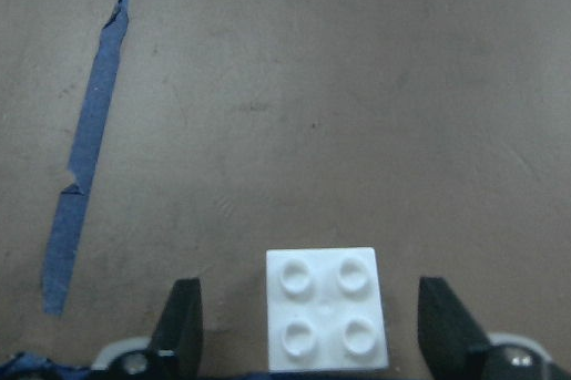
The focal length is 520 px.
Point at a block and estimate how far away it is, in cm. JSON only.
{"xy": [326, 321], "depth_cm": 14.0}
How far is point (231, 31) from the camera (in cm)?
20.9
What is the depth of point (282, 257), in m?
0.149
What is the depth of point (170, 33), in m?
0.208
